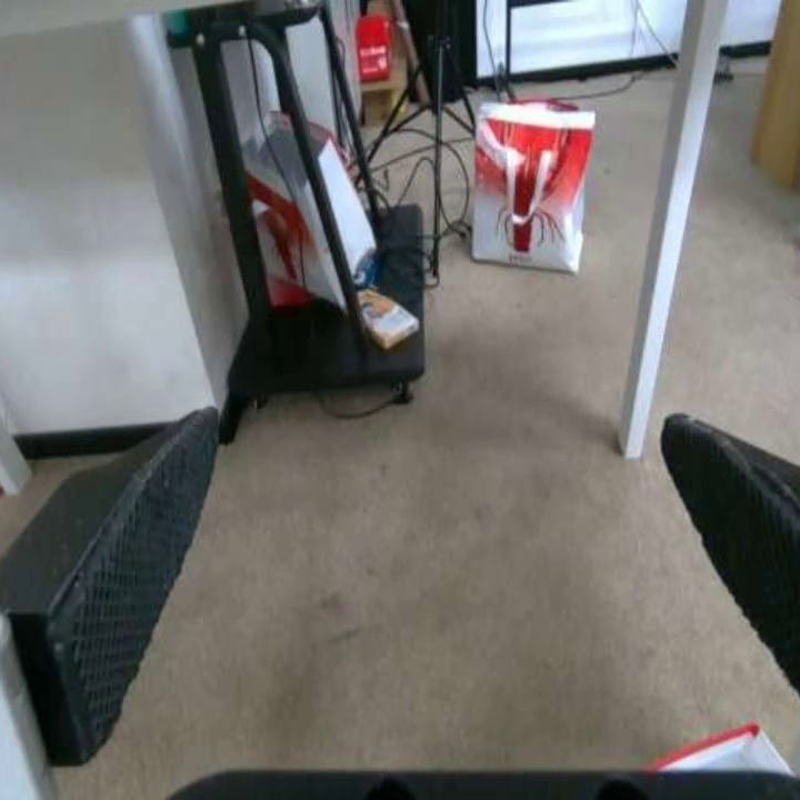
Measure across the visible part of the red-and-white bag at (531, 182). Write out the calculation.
Actual size ≈ 26.4 cm
Edge pixels: (475, 177), (583, 188)
Apparent size = √((583 - 475)² + (188 - 177)²) = 109 px
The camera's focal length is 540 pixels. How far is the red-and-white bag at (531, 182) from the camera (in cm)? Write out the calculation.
Distance from the camera = focal length · actual size / apparent size = 540 · 26.4 / 109 = 130.8 cm
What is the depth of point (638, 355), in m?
0.881
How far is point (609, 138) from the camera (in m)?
2.030
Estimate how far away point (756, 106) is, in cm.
211.4
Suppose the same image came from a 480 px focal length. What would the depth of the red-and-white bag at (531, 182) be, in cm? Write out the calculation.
Distance from the camera = focal length · actual size / apparent size = 480 · 26.4 / 109 = 116.3 cm
